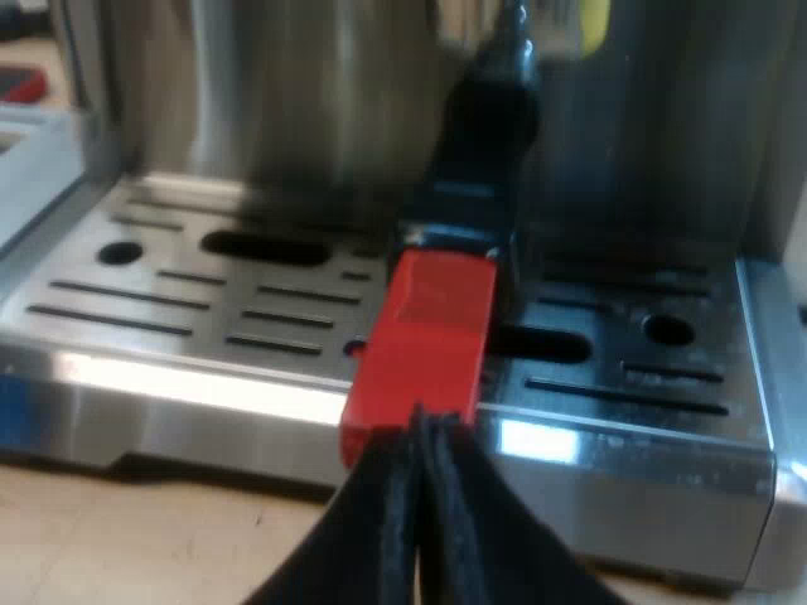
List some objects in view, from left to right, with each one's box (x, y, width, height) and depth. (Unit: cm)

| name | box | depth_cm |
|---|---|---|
| silver espresso machine | [0, 0, 807, 590] | 31.1 |
| red object | [0, 64, 48, 39] | 55.5 |
| red object | [340, 250, 157, 218] | 14.3 |

